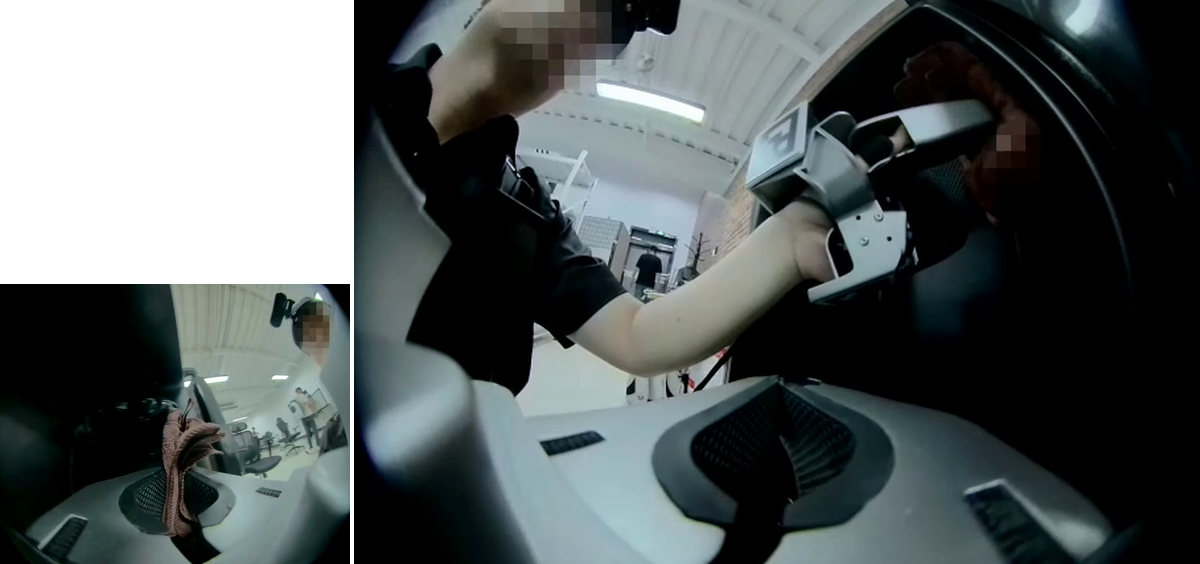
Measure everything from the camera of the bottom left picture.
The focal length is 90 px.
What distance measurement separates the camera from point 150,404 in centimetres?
12.0

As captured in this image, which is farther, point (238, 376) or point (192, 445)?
point (238, 376)

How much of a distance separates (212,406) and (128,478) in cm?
17.6

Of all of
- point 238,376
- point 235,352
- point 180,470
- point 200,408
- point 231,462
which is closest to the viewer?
point 180,470

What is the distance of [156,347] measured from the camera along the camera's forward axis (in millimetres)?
95

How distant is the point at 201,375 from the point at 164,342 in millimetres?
2471

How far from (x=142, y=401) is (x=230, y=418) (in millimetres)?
4653

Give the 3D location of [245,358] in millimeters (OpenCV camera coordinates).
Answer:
(1840, -1694, 1584)

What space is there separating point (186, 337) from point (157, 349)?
1.936 metres

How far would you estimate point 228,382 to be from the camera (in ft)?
7.963

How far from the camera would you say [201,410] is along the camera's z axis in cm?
17.7

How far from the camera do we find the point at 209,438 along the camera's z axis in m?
0.099

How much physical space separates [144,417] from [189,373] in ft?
0.499

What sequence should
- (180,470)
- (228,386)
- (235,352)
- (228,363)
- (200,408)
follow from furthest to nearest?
(228,386) → (228,363) → (235,352) → (200,408) → (180,470)

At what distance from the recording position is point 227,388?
2705 mm

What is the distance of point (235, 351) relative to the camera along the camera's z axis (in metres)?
1.460

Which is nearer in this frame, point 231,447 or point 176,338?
point 176,338

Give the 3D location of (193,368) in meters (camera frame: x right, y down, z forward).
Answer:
(0.043, -0.132, 0.188)

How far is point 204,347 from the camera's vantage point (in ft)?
4.753

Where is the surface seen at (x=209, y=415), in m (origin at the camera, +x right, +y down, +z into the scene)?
(0.066, -0.015, 0.162)

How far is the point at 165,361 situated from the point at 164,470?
0.150 meters

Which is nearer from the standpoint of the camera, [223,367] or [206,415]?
[206,415]

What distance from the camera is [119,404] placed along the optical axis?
0.111m
